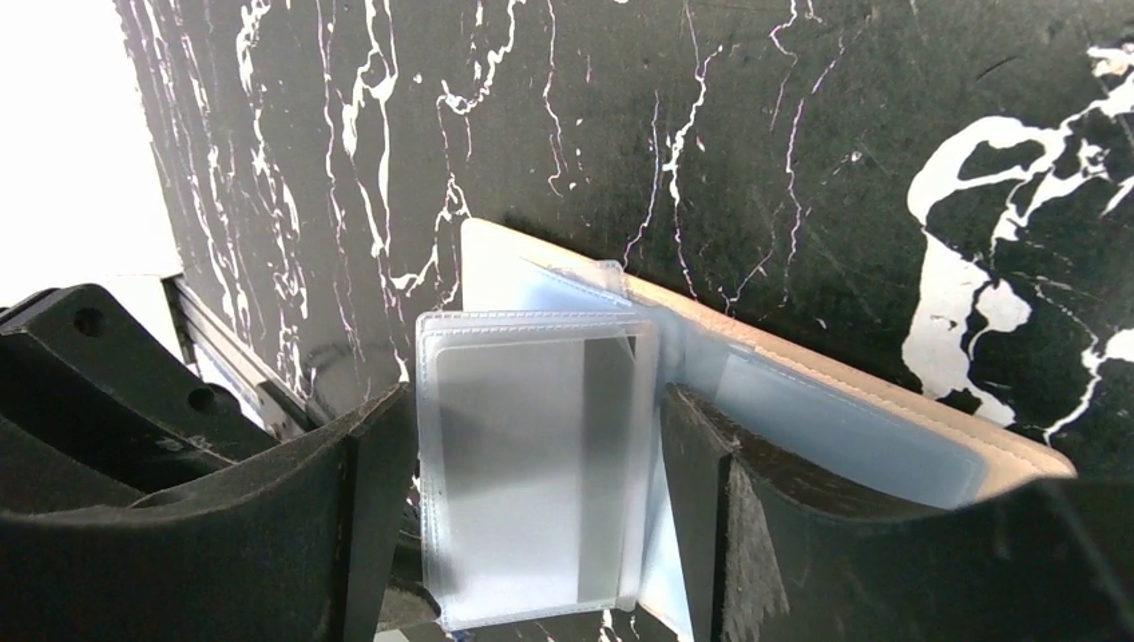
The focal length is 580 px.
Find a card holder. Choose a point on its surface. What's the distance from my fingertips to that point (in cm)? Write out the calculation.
Where the fingertips would meet: pixel (537, 395), depth ≈ 14.9 cm
Card holder: pixel (536, 381), depth ≈ 13.9 cm
Forward = object depth - fingertip depth = 13.9 - 14.9 = -1.0 cm
Right of the fingertips ≈ 0.0 cm
Down from the fingertips ≈ -0.4 cm
Total distance = √(forward² + right² + down²) = √((-1.0)² + 0.0² + (-0.4)²) = 1.1 cm
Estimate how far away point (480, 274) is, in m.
0.194
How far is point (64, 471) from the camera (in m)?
0.128
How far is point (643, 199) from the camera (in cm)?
14.3
